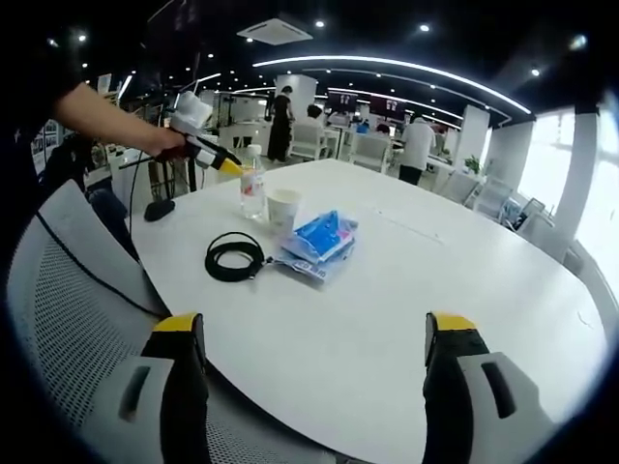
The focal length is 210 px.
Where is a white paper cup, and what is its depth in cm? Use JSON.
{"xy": [282, 200], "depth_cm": 42.6}
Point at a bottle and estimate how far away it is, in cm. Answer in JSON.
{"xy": [252, 184], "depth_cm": 44.1}
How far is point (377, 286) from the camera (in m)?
0.35
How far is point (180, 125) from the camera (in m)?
0.27
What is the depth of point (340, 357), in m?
0.22
